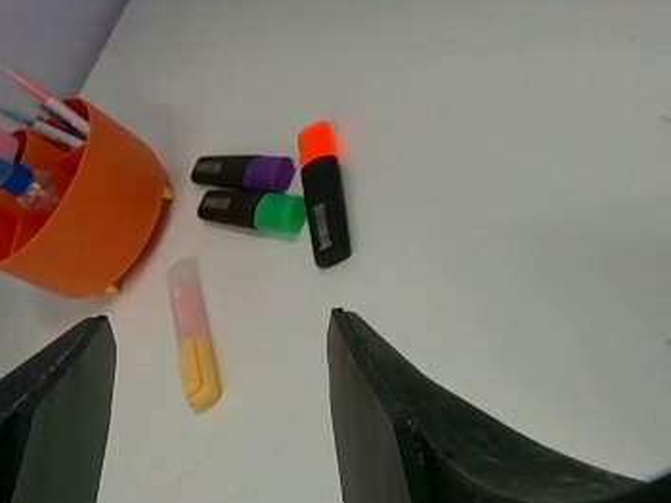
Input: At which pixel can you see any highlighters, and how far away, in centimetres?
Output: [253, 213], 50 cm
Input: Of the spot at pixel [174, 43] and the spot at pixel [274, 299], is the latter farther from the camera? Answer yes or no.
Output: No
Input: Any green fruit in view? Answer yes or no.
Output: No
Input: how far is the spot at pixel [153, 171] from the spot at pixel [467, 152] in real life
Roughly is fine. Tell me briefly.
Output: About 26 cm, straight-line.
Input: Quick check: how far is the orange holder located at [81, 207] from the spot at pixel [281, 387]? Roughly is fine. Tell me briefly.
Output: I'd say 20 cm.
